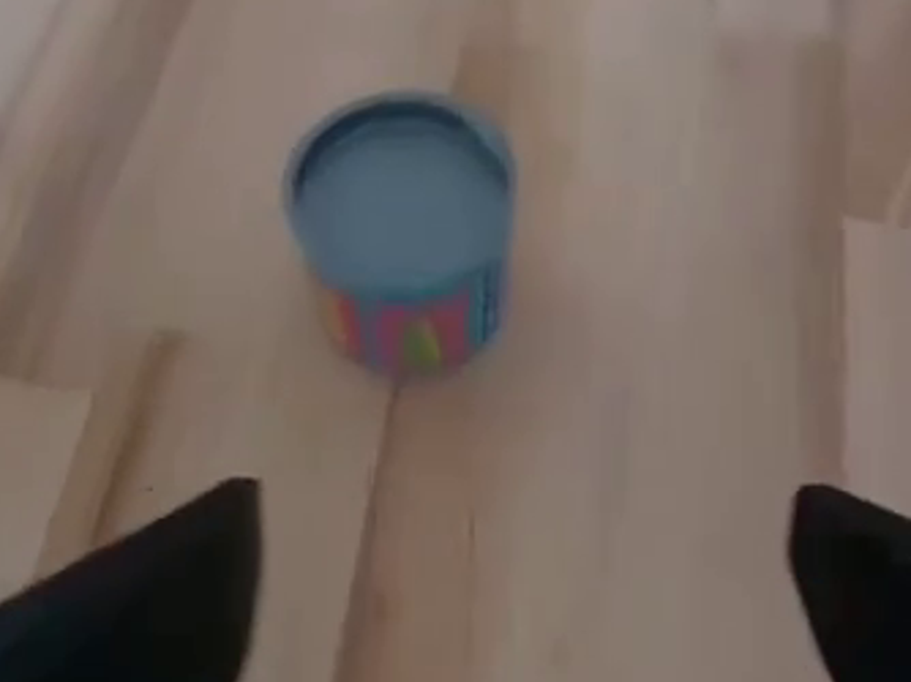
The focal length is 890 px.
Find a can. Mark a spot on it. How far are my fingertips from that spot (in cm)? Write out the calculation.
Where the fingertips would meet: at (545, 534), depth ~ 11.0 cm
Can: at (399, 167), depth ~ 24.5 cm
Forward = object depth - fingertip depth = 24.5 - 11.0 = 13.5 cm
Right of the fingertips ~ -2.8 cm
Down from the fingertips ~ -7.8 cm
Straight-line distance = sqrt(forward**2 + right**2 + down**2) = sqrt(13.5**2 + (-2.8)**2 + (-7.8)**2) = 15.8 cm
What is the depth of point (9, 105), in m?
0.32
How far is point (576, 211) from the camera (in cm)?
30.2
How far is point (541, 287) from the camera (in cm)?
29.0
